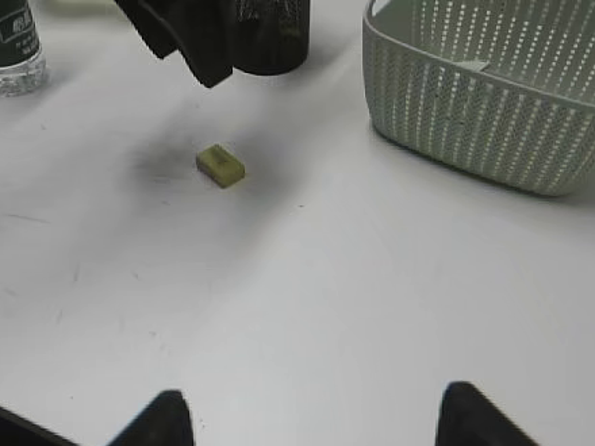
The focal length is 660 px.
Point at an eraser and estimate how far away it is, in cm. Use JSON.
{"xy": [219, 164], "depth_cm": 48.2}
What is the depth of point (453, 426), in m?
0.11
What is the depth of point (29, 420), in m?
0.36
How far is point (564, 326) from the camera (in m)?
0.42
